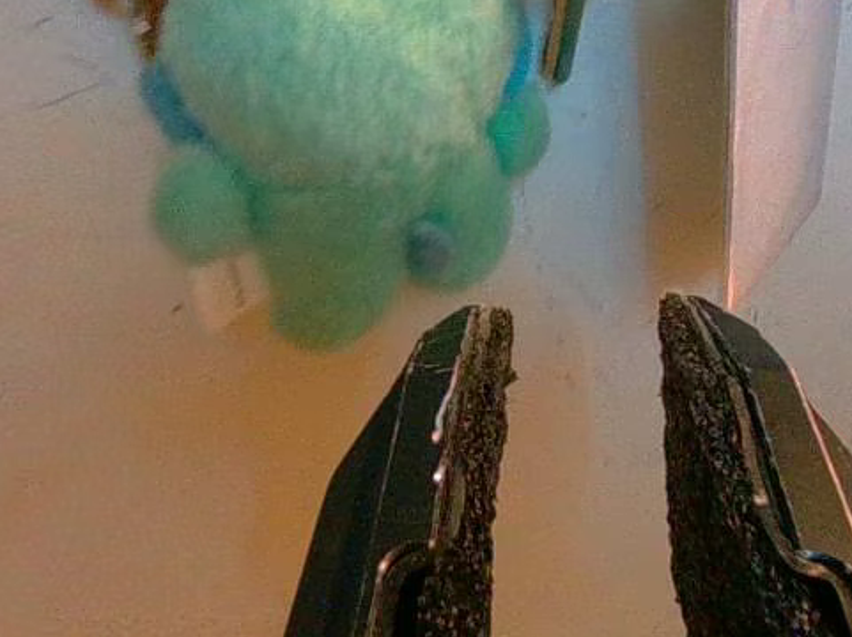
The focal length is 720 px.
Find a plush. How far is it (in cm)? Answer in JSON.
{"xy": [344, 94], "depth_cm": 11.3}
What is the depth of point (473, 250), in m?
0.160
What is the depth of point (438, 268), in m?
0.158
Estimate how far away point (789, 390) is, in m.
0.082
